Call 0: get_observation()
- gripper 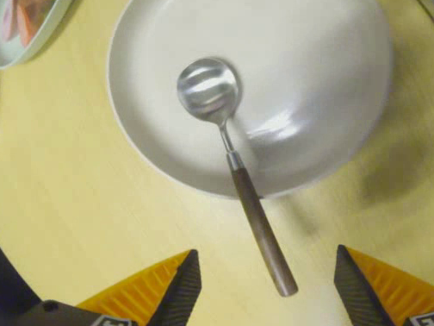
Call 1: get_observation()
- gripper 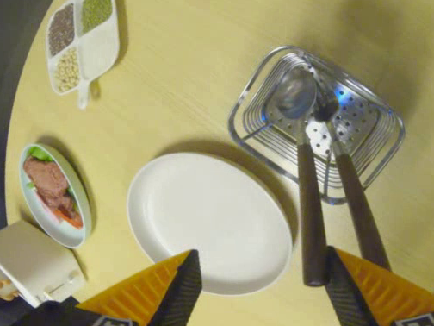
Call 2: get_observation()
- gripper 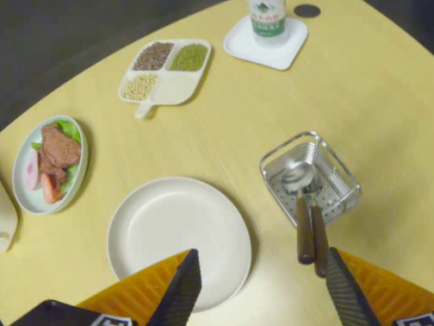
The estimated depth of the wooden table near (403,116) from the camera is 35 cm.
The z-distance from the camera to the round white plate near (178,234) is 36 cm.
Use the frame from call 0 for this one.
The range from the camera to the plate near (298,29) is 17 cm.
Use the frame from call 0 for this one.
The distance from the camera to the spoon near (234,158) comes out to 18 cm.
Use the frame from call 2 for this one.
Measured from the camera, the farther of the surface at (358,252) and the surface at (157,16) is the surface at (157,16).
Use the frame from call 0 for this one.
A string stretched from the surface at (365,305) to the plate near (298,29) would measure 19 cm.
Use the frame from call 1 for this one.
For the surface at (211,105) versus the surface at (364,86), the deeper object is the surface at (211,105).
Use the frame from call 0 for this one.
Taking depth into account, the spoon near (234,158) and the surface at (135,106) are 9 cm apart.
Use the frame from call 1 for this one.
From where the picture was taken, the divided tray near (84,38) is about 32 cm away.
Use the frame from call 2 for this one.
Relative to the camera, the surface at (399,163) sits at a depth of 32 cm.
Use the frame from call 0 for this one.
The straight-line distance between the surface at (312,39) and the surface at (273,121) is 7 cm.
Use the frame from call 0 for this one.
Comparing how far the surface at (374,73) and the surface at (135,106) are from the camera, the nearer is the surface at (374,73).
